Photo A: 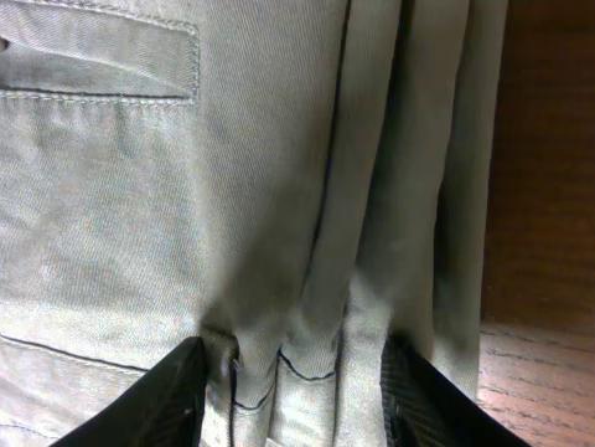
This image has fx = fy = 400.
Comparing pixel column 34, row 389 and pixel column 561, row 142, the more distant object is pixel column 34, row 389.
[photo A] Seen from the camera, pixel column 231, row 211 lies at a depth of 0.080 meters.
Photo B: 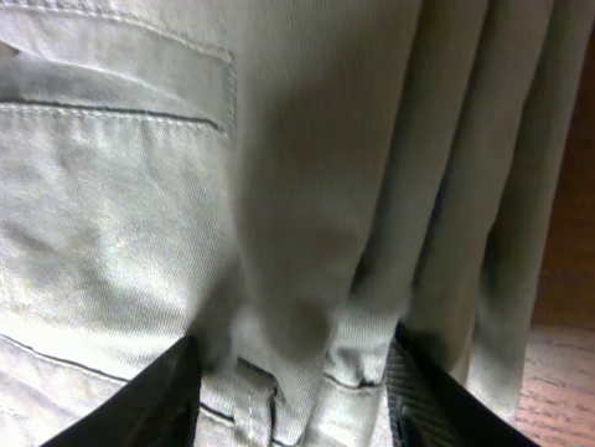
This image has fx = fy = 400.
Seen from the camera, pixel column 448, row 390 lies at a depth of 0.068 meters.
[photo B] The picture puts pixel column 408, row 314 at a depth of 0.084 meters.
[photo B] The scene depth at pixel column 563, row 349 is 0.087 meters.
